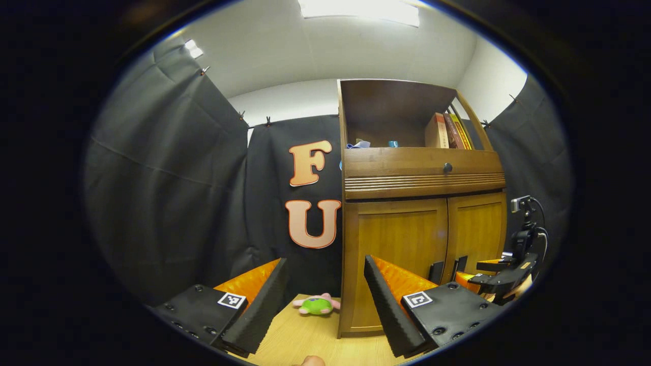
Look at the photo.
(1) Given 500 millimetres, is the surface at (294, 186) nearer the camera than that? Yes or no?
Solution: No.
(2) Is it the surface at (301, 248) or the surface at (226, 220) that's closer to the camera?
Solution: The surface at (226, 220).
(3) Can you tell me whether the surface at (354, 84) or the surface at (430, 193) is closer to the camera?
Solution: The surface at (430, 193).
